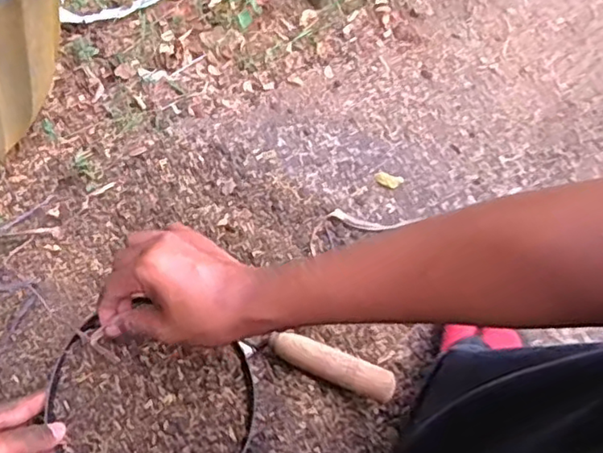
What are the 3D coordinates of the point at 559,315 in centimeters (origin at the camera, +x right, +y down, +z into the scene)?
(12.7, 4.3, 36.1)

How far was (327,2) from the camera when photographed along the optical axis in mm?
1027

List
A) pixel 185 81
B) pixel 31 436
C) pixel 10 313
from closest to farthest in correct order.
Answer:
1. pixel 31 436
2. pixel 10 313
3. pixel 185 81

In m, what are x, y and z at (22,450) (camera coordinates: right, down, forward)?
(-0.213, 0.171, 0.448)

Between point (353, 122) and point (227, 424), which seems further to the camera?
point (353, 122)

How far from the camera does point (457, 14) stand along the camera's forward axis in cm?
111.2

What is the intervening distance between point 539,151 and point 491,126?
74 mm

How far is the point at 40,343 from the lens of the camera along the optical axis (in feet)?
1.985

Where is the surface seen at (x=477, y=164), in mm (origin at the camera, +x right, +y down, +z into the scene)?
(244, -97, 968)

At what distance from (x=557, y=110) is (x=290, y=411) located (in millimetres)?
680

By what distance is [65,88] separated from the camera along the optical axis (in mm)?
874

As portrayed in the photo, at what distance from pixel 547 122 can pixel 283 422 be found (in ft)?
2.182

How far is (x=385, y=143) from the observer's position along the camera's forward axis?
0.952 metres

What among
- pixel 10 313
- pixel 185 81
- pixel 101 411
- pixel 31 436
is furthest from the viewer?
pixel 185 81

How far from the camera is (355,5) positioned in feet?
3.502

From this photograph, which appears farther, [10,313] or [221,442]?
[10,313]

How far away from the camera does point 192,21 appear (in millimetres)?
992

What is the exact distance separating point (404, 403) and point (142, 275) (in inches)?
17.21

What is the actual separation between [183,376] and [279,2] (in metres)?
0.715

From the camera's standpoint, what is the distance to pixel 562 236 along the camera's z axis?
0.349 m

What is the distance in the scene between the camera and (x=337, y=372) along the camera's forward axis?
0.690 meters

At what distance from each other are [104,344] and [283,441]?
20.2 cm

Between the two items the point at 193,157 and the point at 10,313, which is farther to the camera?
the point at 193,157
